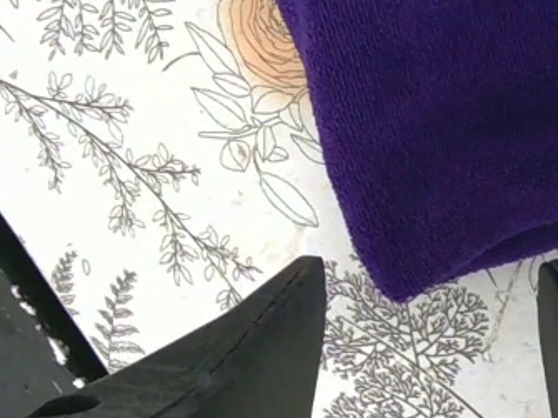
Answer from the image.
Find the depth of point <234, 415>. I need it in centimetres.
About 8.7 centimetres from the camera.
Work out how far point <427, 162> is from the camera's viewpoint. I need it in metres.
It's 0.173 metres away.
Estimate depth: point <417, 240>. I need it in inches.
6.9 inches.
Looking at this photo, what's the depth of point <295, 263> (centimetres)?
13.9 centimetres from the camera.
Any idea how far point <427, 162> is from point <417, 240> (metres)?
Approximately 0.020 metres.
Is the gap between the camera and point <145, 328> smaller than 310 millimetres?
yes
